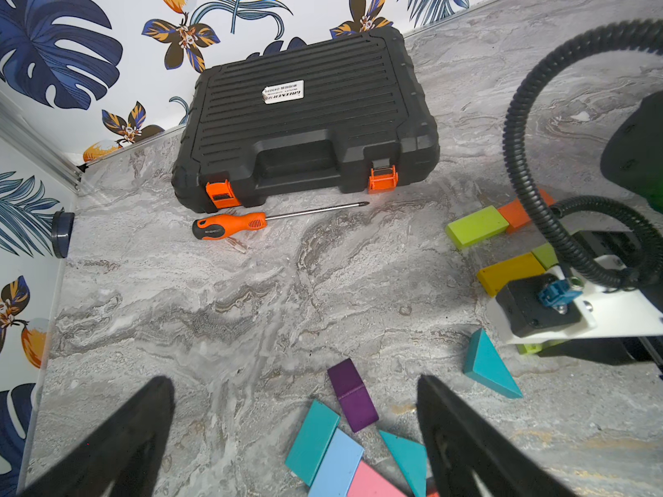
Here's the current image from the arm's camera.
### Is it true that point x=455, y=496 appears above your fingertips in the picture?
nope

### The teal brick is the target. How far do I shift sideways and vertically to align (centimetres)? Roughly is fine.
2 centimeters right and 20 centimeters down

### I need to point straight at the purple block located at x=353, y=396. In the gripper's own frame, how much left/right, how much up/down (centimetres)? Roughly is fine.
6 centimeters right and 17 centimeters down

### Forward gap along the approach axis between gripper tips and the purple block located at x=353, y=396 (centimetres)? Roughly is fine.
11 centimeters

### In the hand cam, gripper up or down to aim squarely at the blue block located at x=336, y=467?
down

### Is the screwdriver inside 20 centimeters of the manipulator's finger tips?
nope

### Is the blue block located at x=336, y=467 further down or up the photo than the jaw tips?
down

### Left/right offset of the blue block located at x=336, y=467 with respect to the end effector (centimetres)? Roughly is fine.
4 centimeters right

